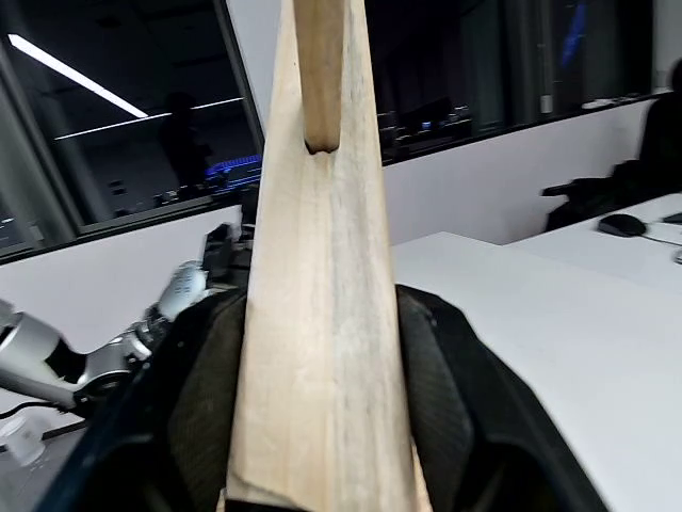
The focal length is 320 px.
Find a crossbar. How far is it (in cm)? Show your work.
Position in the image: (317, 65)
Edge pixels: (301, 77), (341, 77)
Apparent span = 341 - 301 = 40 px
Actual span: about 1.1 cm
Distance = focal length * actual span / apparent span = 320 * 1.1 / 40 = 8.8 cm
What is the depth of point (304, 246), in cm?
9.4
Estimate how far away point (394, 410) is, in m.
0.07
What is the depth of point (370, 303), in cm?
8.5
